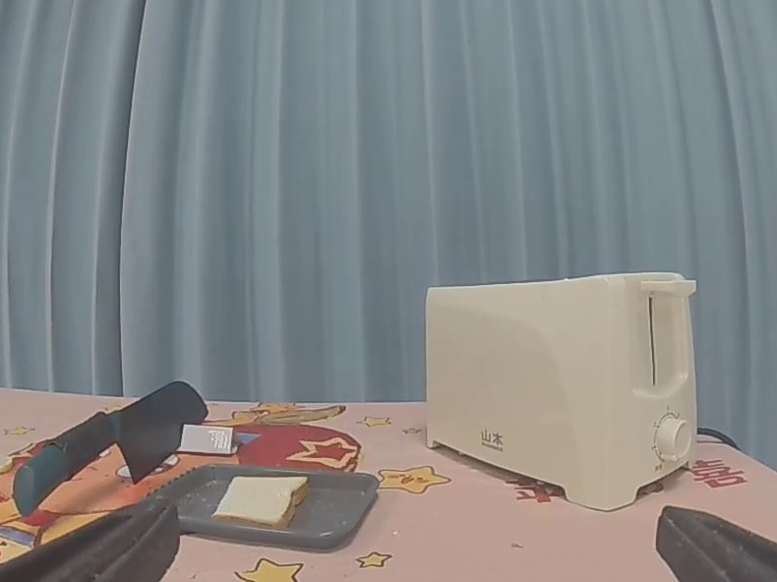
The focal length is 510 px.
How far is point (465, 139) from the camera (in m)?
1.233
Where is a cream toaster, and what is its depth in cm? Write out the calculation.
Location: (569, 384)
Edges: (559, 280), (562, 490)
Span in the image = √((562 - 559)² + (490 - 280)²) = 210 px
True span ≈ 15.1 cm
Distance from the camera = focal length × true span / span in the image = 510 × 15.1 / 210 = 36.7 cm
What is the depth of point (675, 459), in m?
0.332
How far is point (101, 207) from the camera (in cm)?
123.8
